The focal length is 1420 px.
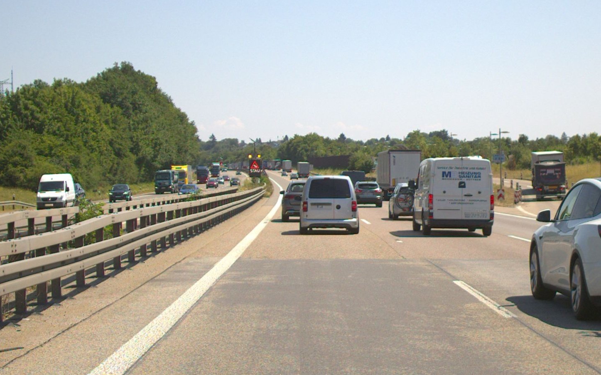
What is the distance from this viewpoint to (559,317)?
15.9 m

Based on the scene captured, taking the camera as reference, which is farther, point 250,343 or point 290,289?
point 290,289

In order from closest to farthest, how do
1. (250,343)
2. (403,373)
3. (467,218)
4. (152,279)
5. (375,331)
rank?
(403,373)
(250,343)
(375,331)
(152,279)
(467,218)

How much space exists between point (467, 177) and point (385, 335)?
26.2m

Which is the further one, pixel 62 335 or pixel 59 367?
pixel 62 335

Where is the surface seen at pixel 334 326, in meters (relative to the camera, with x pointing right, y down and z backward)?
(0.35, 1.45, -14.90)

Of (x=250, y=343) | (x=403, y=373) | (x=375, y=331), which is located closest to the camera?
(x=403, y=373)

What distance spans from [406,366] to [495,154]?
94.4 feet

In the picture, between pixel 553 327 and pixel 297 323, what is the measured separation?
2.71 m

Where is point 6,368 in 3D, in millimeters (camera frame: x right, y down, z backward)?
(-2428, 1488, -11770)

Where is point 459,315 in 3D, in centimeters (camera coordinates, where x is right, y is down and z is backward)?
(180, 145, -1610)

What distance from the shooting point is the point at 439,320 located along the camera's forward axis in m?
15.6

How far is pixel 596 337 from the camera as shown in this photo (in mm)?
13847

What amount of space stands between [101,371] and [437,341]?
11.6ft

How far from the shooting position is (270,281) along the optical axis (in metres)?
21.2

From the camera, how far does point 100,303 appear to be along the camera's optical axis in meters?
18.3

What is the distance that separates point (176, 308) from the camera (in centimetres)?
1724

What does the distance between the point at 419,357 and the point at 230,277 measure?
10241 mm

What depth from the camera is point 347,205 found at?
41.2 m

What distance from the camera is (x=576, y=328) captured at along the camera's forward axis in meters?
14.8

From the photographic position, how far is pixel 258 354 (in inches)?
499

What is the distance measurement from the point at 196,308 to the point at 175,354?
15.3ft

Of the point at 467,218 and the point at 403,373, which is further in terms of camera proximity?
the point at 467,218
